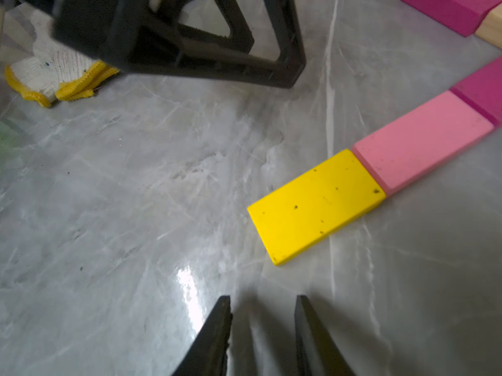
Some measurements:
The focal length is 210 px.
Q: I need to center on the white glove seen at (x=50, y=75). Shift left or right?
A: Left, no doubt.
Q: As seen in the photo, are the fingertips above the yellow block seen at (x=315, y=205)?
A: No.
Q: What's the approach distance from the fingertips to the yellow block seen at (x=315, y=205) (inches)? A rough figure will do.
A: 1 inch from the fingertips.
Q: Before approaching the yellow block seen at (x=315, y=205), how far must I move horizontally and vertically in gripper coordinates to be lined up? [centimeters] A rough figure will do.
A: Move the gripper 2 centimeters right and 4 centimeters up.
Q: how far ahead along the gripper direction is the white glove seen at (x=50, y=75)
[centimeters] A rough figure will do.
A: Something like 14 centimeters.
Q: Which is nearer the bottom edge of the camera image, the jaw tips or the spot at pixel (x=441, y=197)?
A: The jaw tips are nearer the bottom of the camera image than the spot at pixel (x=441, y=197).
